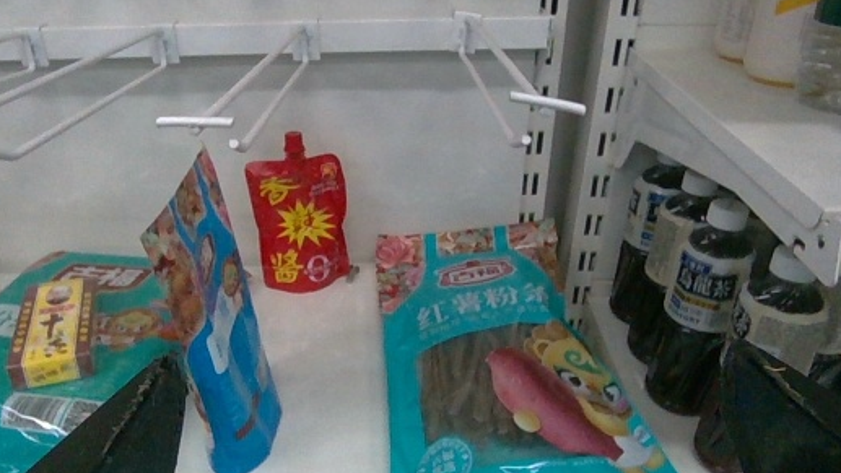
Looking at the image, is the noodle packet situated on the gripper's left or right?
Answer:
I'd say right.
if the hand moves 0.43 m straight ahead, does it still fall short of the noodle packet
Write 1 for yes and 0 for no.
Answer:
0
